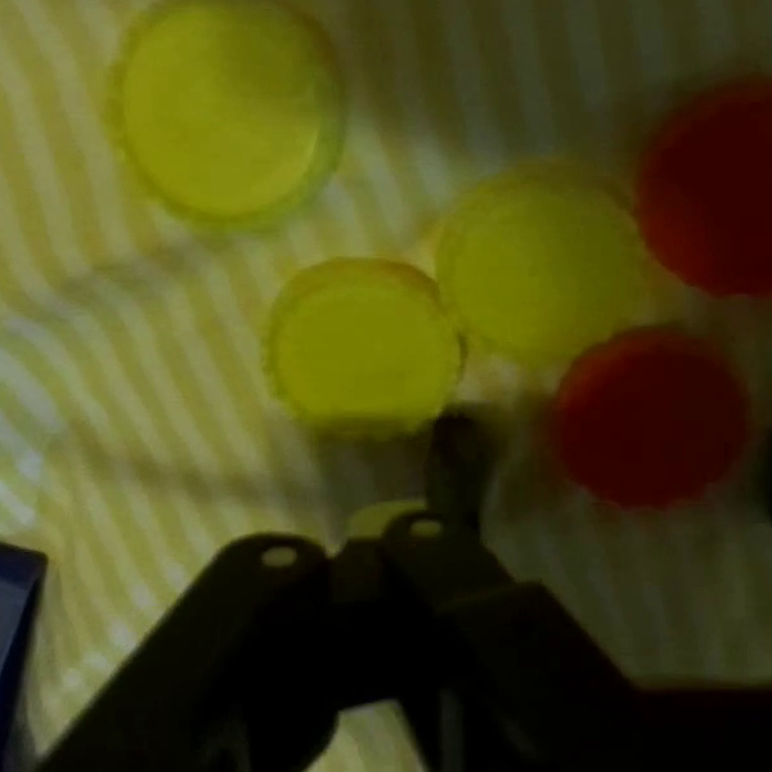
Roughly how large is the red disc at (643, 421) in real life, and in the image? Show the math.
Real size: about 3.0 cm
Endpoints: (561, 463), (735, 376)
Apparent size = sqrt((735 - 561)^2 + (463 - 376)^2) = 195 px
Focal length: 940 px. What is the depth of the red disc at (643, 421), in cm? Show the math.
Distance = focal length * real size / apparent size = 940 * 3.0 / 195 = 14.5 cm
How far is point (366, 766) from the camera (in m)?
0.181
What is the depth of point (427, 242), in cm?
13.9
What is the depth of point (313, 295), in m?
0.144
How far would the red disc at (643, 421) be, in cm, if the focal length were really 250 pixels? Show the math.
Distance = focal length * real size / apparent size = 250 * 3.0 / 195 = 3.8 cm
